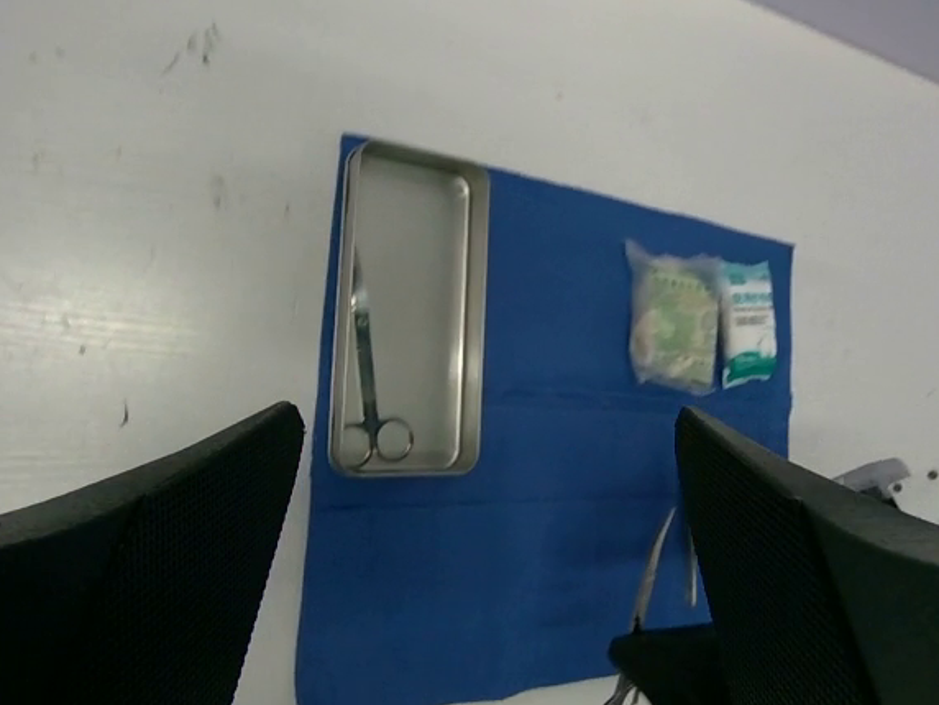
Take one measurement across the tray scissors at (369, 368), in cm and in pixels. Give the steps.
Real size ≈ 13.2 cm
Edge pixels: (353, 250), (382, 459)
Size in pixels = √((382 - 353)² + (459 - 250)²) = 211 px
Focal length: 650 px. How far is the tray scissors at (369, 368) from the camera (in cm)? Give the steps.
Distance = focal length × real size / size in pixels = 650 × 13.2 / 211 = 40.7 cm
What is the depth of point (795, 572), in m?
0.087
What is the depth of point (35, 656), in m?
0.068
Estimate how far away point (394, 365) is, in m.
0.412
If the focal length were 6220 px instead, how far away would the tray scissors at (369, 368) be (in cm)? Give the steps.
Distance = focal length × real size / size in pixels = 6220 × 13.2 / 211 = 389.1 cm
